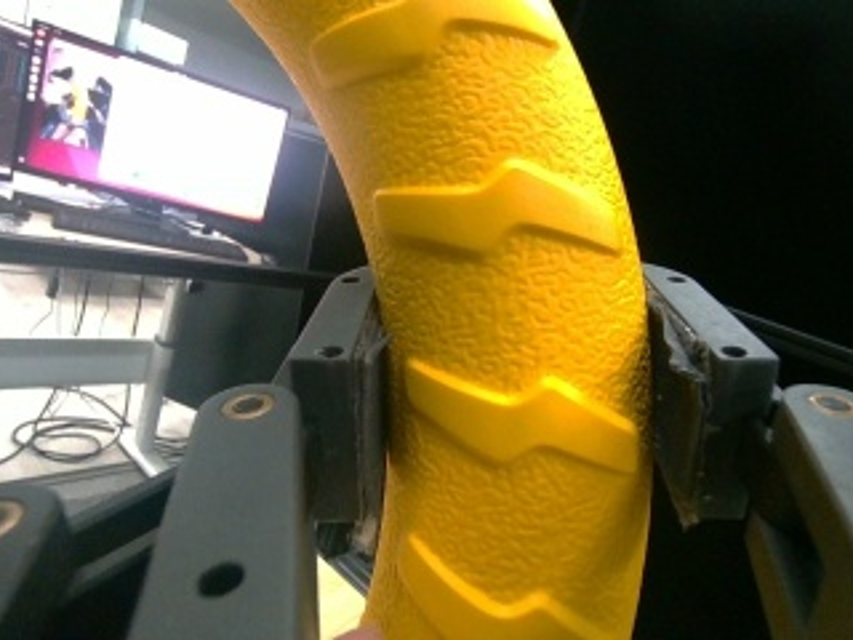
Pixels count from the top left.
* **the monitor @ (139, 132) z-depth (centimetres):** 155.8
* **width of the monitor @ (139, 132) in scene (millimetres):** 382
